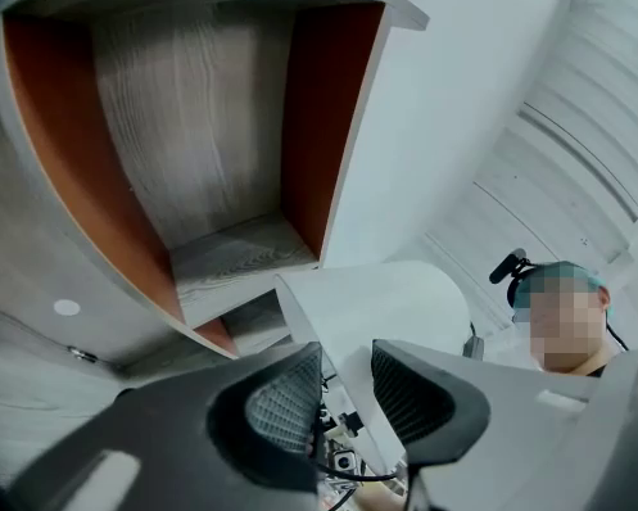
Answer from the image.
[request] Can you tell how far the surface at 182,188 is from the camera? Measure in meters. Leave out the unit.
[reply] 0.222
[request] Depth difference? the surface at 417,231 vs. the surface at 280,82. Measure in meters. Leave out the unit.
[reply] 0.976
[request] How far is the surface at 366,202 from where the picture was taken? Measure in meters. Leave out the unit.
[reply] 0.559
